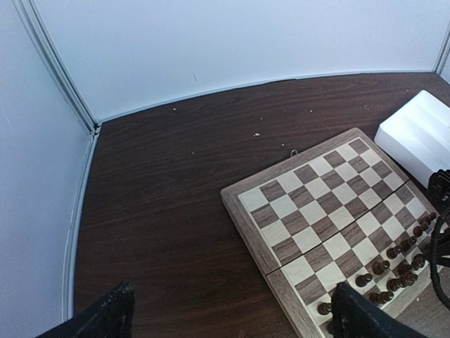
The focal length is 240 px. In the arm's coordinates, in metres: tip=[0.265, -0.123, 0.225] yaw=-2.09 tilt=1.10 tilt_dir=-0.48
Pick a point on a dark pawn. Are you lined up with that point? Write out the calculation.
Dark pawn: pixel (363, 279)
Where the gripper would land, going straight down: (248, 323)
Error right in the image ~ 0.146 m
Error up in the image ~ 0.035 m
Image right, in the arm's axes = (cos(yaw), sin(yaw)) = (cos(-2.09), sin(-2.09)) = (-0.496, -0.868)
Image up, in the arm's axes = (-sin(yaw), cos(yaw)) = (0.868, -0.496)
Move = error right * image right + error up * image up = 0.146 * (-0.496, -0.868) + 0.035 * (0.868, -0.496) = (-0.042, -0.144) m
New position = tip + move = (0.265, -0.123) + (-0.042, -0.144) = (0.223, -0.267) m
Distance to move = sqrt((-0.042)**2 + (-0.144)**2) = 0.150 m
Lined up (within 0.02 m)? 0.150 >= 0.02, so no
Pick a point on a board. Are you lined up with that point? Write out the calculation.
Board: pixel (319, 216)
Where the gripper would land, going straight down: (248, 323)
Error right in the image ~ 0.104 m
Error up in the image ~ 0.133 m
Image right, in the arm's axes = (cos(yaw), sin(yaw)) = (cos(-2.09), sin(-2.09)) = (-0.496, -0.868)
Image up, in the arm's axes = (-sin(yaw), cos(yaw)) = (0.868, -0.496)
Move = error right * image right + error up * image up = 0.104 * (-0.496, -0.868) + 0.133 * (0.868, -0.496) = (0.064, -0.156) m
New position = tip + move = (0.265, -0.123) + (0.064, -0.156) = (0.329, -0.279) m
Distance to move = sqrt(0.064**2 + (-0.156)**2) = 0.169 m
Lined up (within 0.02 m)? 0.169 >= 0.02, so no
